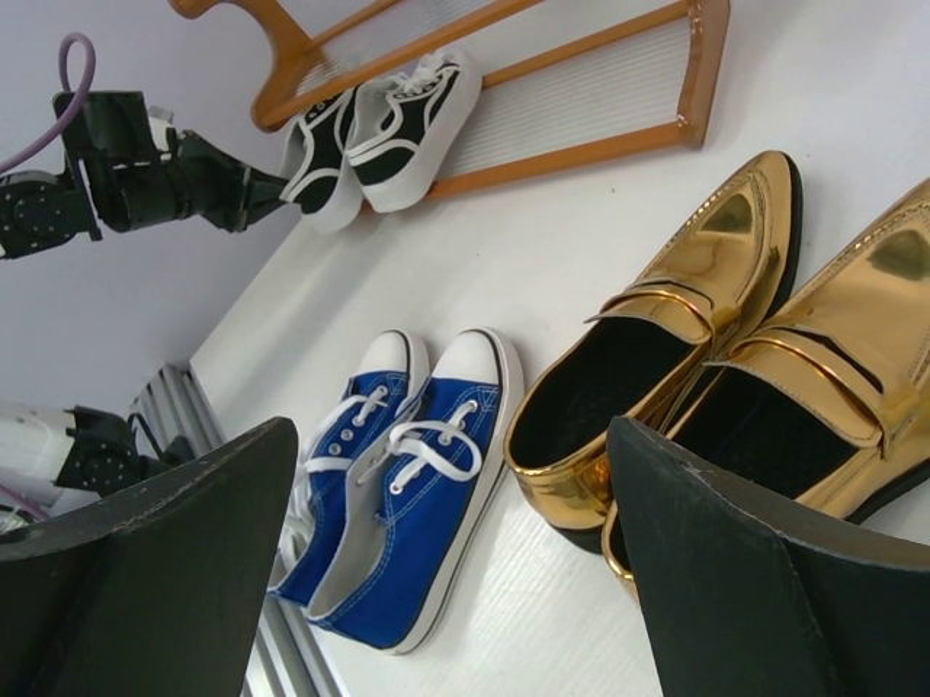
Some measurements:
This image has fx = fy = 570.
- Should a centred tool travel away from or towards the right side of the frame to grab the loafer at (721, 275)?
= towards
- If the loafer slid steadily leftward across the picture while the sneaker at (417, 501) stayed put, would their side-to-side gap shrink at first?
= yes
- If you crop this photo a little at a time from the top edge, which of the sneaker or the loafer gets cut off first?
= the loafer
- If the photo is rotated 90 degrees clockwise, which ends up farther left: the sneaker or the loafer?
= the sneaker
